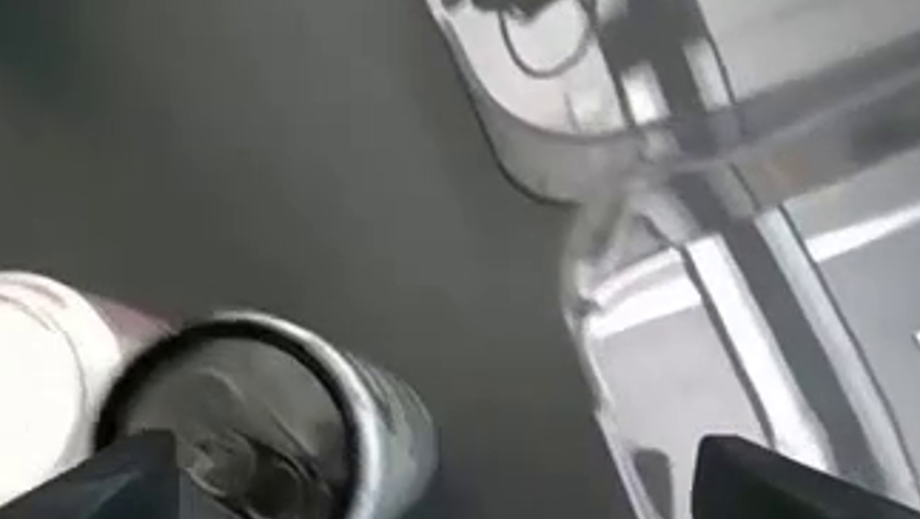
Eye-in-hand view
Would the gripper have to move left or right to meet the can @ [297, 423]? Left!
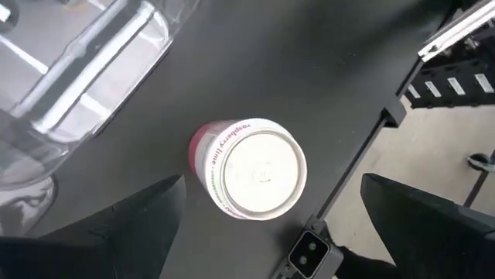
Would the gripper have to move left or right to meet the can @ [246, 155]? Left!
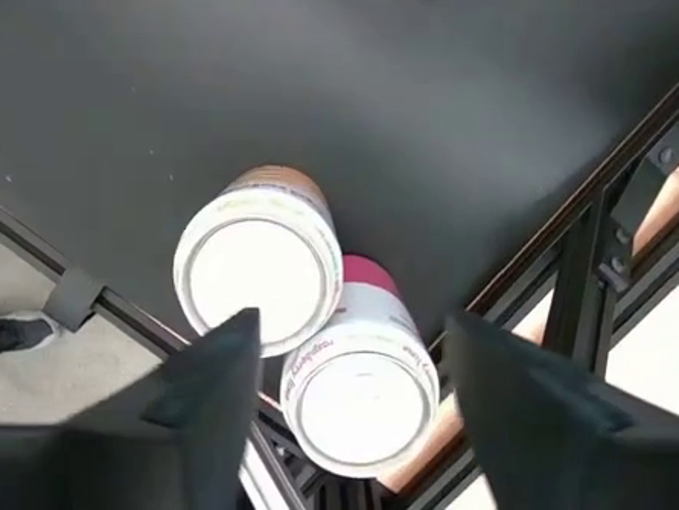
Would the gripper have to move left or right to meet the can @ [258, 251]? Left!
